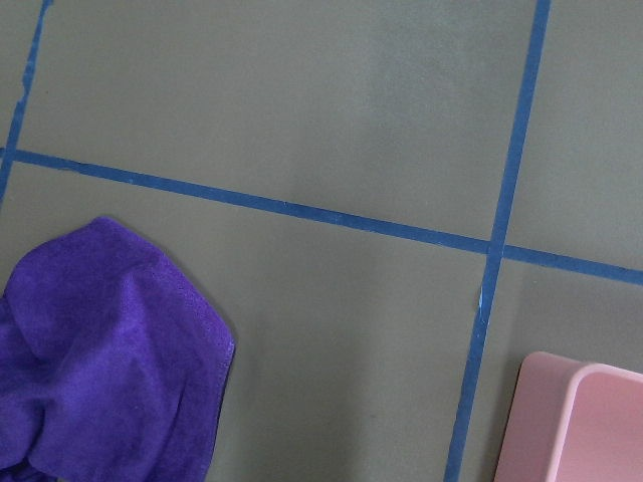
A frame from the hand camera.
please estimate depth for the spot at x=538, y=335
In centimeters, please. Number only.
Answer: 33.5
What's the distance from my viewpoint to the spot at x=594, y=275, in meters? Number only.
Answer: 0.334
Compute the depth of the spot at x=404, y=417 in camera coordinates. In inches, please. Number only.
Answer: 13.4
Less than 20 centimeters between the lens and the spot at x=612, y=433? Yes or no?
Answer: No.
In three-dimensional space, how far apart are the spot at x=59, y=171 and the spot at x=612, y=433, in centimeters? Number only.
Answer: 46.7
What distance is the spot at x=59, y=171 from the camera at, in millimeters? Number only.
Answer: 386
